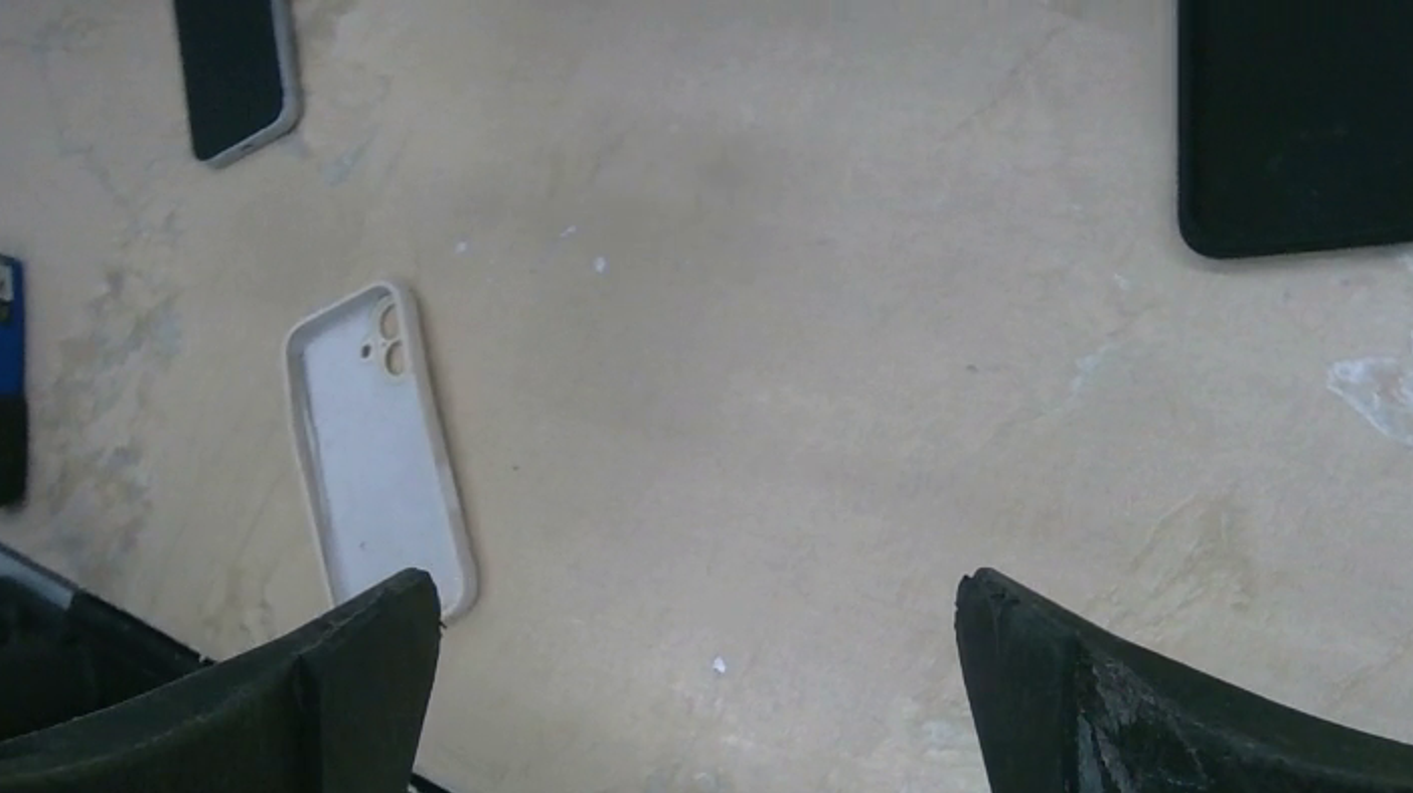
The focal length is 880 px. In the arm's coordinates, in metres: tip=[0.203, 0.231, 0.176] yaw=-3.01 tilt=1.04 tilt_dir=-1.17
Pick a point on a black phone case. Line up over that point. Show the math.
Black phone case: at (1333, 89)
Going straight down, the gripper lands at: (902, 578)
Gap right in the image ≈ 0.131 m
Gap up in the image ≈ 0.141 m
Image right, in the arm's axes = (cos(yaw), sin(yaw)) = (cos(-3.01), sin(-3.01)) = (-0.991, -0.131)
Image up, in the arm's axes = (-sin(yaw), cos(yaw)) = (0.131, -0.991)
Move = gap right × image right + gap up × image up = 0.131 × (-0.991, -0.131) + 0.141 × (0.131, -0.991) = (-0.111, -0.157) m
New position = tip + move = (0.203, 0.231) + (-0.111, -0.157) = (0.092, 0.074) m
Distance to move = √((-0.111)² + (-0.157)²) = 0.192 m
Lined up already (within 0.02 m)? 0.192 ≥ 0.02, so no
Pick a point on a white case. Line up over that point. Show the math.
White case: at (361, 397)
Going straight down, the gripper lands at: (902, 578)
Gap right in the image ≈ -0.241 m
Gap up in the image ≈ 0.081 m
Image right, in the arm's axes = (cos(yaw), sin(yaw)) = (cos(-3.01), sin(-3.01)) = (-0.991, -0.131)
Image up, in the arm's axes = (-sin(yaw), cos(yaw)) = (0.131, -0.991)
Move = gap right × image right + gap up × image up = -0.241 × (-0.991, -0.131) + 0.081 × (0.131, -0.991) = (0.249, -0.049) m
New position = tip + move = (0.203, 0.231) + (0.249, -0.049) = (0.452, 0.182) m
Distance to move = √(0.249² + (-0.049)²) = 0.254 m
Lined up already (within 0.02 m)? 0.254 ≥ 0.02, so no
